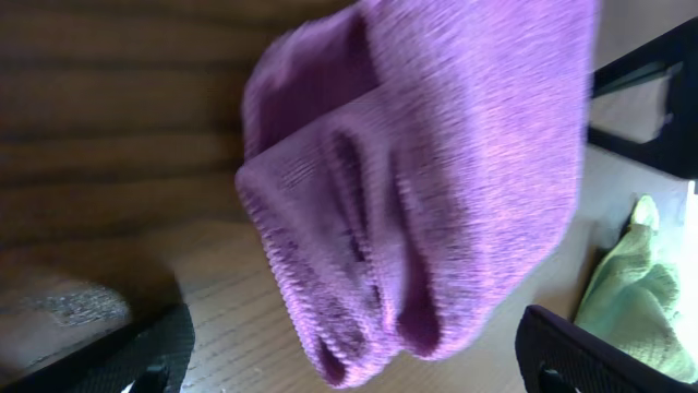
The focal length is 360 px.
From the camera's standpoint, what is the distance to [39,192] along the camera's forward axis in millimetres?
79

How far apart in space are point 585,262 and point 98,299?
14.01 inches

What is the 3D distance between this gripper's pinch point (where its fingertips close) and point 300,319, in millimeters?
24

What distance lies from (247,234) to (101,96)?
53 mm

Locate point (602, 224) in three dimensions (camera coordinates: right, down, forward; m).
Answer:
(0.239, 0.026, 0.334)

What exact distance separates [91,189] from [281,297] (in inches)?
2.56

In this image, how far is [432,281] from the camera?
0.114 metres

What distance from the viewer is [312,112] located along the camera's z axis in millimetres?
104

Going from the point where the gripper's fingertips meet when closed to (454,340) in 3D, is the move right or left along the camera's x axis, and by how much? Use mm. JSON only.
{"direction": "right", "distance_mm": 34}

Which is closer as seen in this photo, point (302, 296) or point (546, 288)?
point (302, 296)

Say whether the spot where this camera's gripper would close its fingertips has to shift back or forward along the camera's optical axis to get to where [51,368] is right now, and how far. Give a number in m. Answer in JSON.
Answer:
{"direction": "back", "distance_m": 0.036}

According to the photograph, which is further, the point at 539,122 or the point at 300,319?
the point at 539,122

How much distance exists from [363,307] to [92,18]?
10.5 centimetres

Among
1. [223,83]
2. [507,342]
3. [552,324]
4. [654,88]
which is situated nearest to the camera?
[552,324]

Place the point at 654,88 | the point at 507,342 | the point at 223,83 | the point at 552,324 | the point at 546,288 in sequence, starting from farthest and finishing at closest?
the point at 654,88, the point at 546,288, the point at 507,342, the point at 223,83, the point at 552,324

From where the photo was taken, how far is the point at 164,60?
0.303 ft

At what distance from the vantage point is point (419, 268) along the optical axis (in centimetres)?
11.4

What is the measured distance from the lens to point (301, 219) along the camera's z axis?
0.340 ft

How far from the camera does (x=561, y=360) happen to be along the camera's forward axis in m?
0.075

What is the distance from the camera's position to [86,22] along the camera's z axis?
82 millimetres

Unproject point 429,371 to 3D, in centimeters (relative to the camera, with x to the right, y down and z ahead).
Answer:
(4.0, 9.0, 18.2)

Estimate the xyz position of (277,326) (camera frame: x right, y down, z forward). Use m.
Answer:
(-0.026, 0.045, 0.122)

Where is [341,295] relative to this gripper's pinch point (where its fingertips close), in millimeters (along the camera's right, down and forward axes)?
(-2, -3, 15)

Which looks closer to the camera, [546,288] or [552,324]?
[552,324]

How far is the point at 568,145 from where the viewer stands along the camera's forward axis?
0.148 m

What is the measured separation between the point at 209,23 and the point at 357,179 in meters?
0.060

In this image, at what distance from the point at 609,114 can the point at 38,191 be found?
39.1 centimetres
